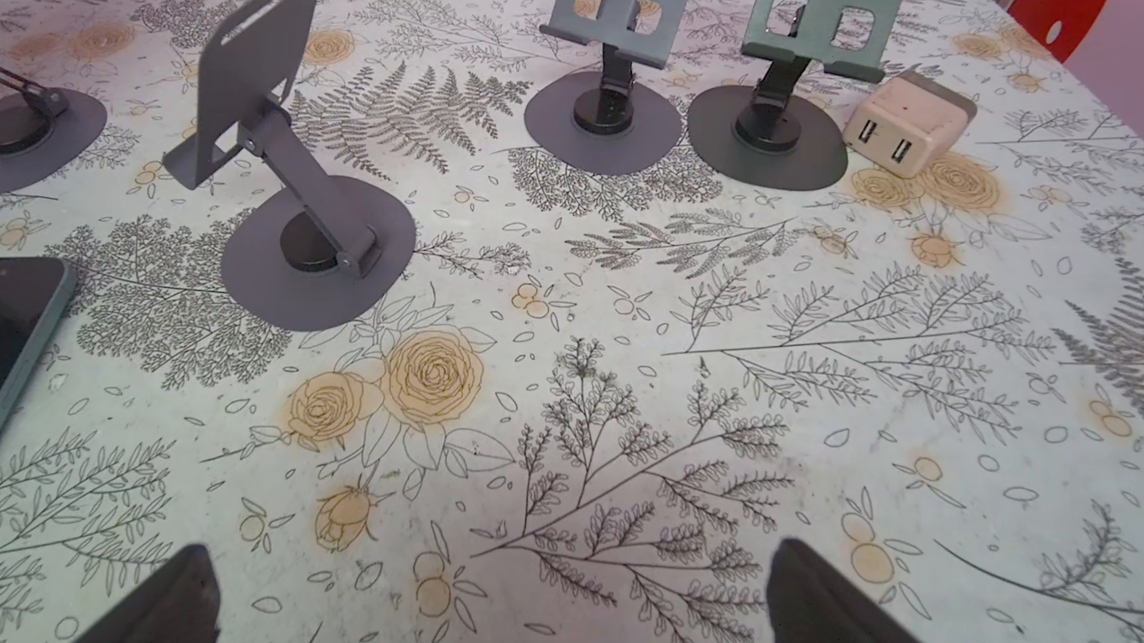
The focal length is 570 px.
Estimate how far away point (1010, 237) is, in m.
0.265
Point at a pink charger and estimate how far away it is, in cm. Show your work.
Position in the image: (904, 122)
Edge pixels: (880, 166), (933, 82)
Span in pixels = √((933 − 880)² + (166 − 82)²) = 99 px
Actual span ≈ 4.8 cm
Depth = focal length × actual span ÷ span in pixels = 570 × 4.8 ÷ 99 = 27.6 cm
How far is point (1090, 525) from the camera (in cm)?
18.7
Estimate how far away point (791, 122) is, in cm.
30.4
